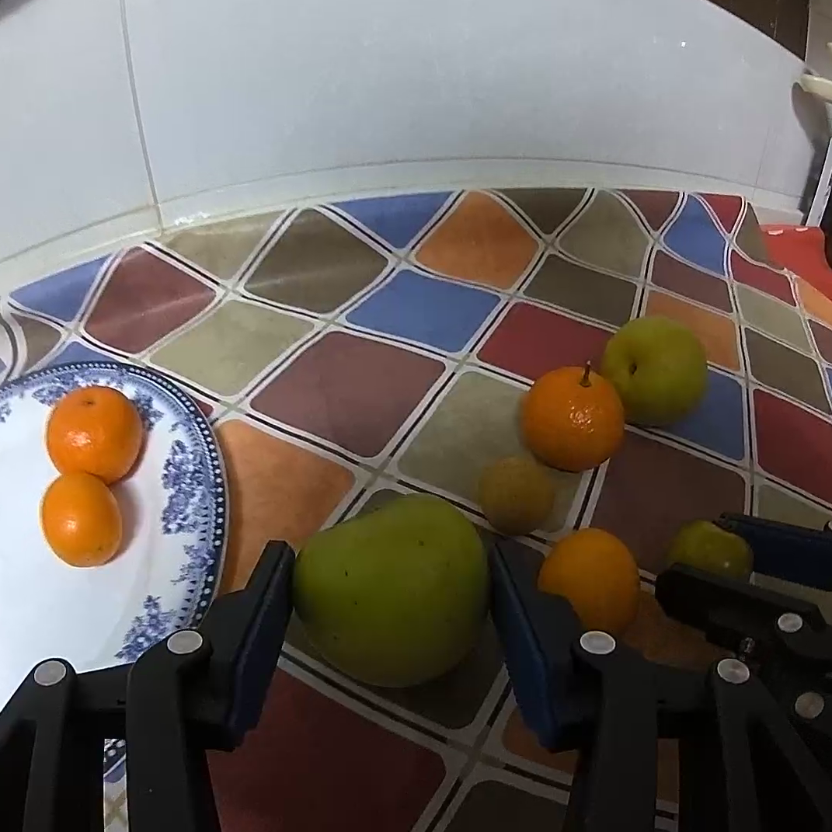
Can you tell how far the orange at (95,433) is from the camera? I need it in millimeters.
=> 157
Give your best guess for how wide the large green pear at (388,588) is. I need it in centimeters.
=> 4.6
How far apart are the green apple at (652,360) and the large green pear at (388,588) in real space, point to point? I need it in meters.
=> 0.144
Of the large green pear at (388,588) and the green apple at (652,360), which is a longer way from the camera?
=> green apple
